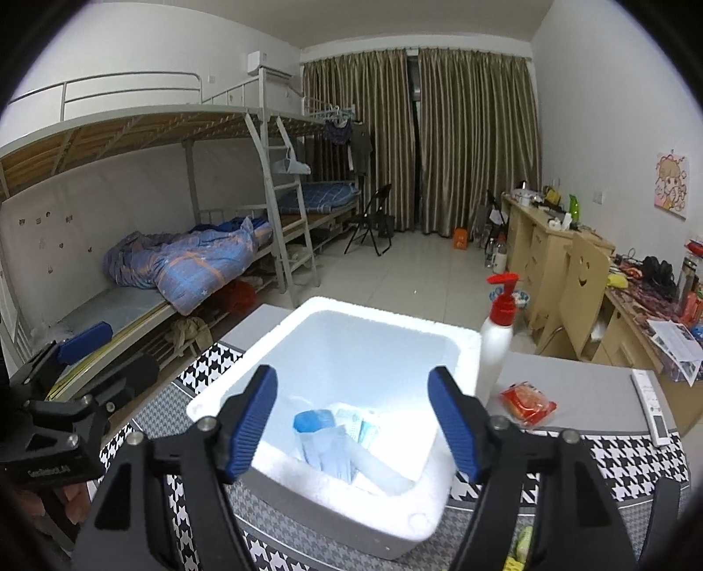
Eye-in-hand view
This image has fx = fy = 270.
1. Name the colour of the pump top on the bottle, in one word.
Red
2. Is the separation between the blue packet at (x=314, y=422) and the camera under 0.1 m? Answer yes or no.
no
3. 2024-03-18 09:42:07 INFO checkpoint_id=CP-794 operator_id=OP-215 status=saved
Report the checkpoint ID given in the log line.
The checkpoint ID is CP-794.
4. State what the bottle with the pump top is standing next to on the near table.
It is standing next to a white foam box.
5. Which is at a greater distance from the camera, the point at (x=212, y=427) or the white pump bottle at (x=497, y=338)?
the white pump bottle at (x=497, y=338)
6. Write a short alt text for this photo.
Robot gripper over a foam box in a dorm room
